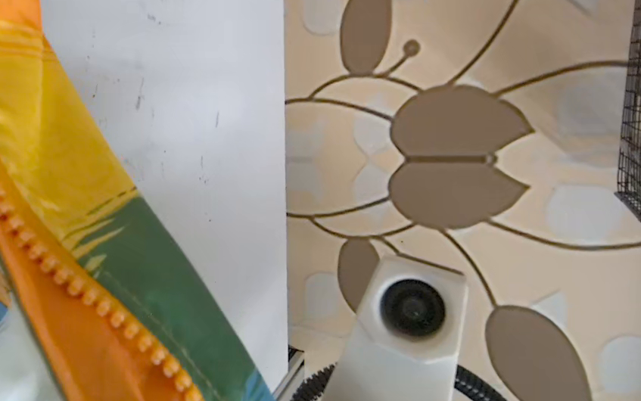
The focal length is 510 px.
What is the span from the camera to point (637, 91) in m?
0.493

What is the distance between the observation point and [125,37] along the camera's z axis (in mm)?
318

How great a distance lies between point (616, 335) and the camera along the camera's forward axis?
62.9 centimetres

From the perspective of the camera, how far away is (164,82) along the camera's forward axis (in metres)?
0.364

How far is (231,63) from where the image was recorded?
0.468 metres

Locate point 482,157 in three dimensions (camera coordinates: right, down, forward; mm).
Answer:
(162, -42, 633)

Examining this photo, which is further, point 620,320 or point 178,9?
point 620,320

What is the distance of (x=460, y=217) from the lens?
65.0 cm

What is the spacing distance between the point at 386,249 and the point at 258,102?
0.253 meters

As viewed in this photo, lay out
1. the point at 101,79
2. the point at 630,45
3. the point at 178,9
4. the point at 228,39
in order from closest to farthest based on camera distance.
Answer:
the point at 101,79 → the point at 178,9 → the point at 228,39 → the point at 630,45

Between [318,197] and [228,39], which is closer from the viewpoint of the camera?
[228,39]

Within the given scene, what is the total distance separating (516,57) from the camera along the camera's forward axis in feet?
1.996

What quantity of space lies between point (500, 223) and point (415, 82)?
0.566 ft

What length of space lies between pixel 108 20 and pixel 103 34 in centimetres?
1.0

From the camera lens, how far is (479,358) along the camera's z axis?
2.201 ft

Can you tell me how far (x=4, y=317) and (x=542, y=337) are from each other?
590 millimetres

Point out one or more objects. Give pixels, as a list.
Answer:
- orange-yellow zipper (41, 251)

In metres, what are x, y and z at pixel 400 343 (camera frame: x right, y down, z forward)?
(0.029, 0.055, 0.223)
